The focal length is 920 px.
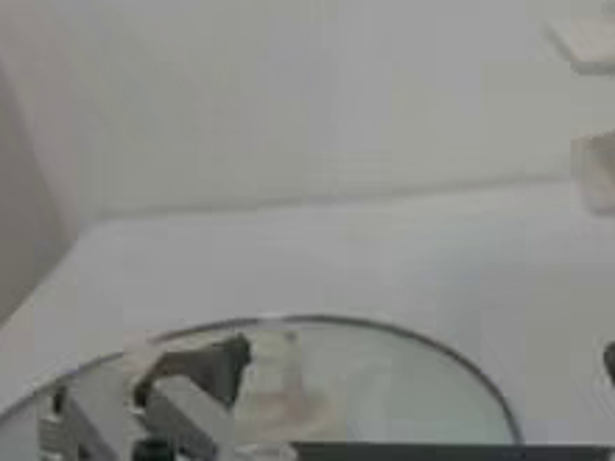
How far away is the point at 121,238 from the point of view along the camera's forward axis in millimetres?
742

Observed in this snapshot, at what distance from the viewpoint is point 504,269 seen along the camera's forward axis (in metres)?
0.60

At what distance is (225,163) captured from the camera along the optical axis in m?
0.77

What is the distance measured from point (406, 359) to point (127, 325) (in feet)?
0.63

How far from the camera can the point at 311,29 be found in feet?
2.35

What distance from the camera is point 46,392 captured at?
54.1 centimetres

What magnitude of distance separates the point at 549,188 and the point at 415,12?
17.3cm

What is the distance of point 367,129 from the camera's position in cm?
74.2

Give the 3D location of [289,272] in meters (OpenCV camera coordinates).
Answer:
(-0.011, 0.028, 0.647)

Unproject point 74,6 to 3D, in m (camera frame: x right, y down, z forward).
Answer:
(-0.183, -0.178, 0.733)

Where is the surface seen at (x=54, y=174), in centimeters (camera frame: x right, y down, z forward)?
(-21.0, -4.9, 79.5)

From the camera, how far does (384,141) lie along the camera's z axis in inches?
29.26

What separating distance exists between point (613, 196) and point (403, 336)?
21.0cm

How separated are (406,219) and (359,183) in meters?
0.07

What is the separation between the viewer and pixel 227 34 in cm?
72.5

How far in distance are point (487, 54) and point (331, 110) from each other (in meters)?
0.13

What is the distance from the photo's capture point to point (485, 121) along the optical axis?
0.72m
